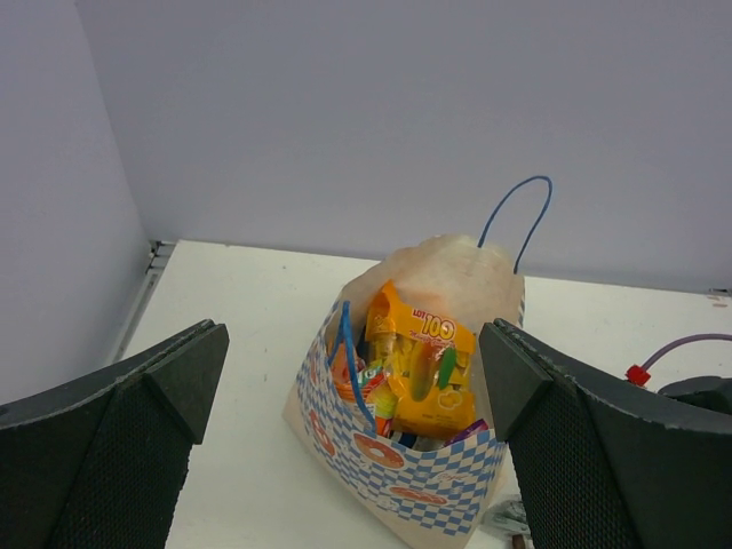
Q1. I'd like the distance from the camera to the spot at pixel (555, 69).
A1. About 584 mm from the camera.

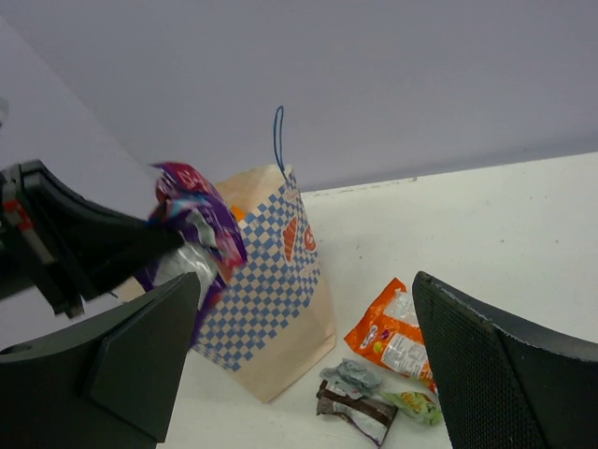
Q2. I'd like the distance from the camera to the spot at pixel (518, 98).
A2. About 626 mm from the camera.

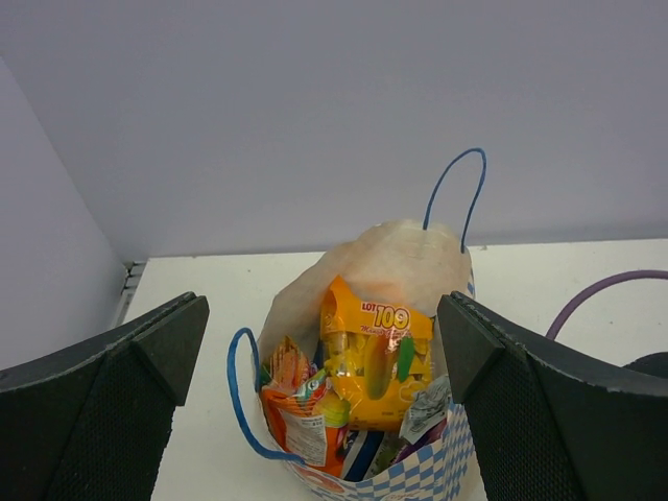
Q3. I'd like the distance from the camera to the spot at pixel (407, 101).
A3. About 576 mm from the camera.

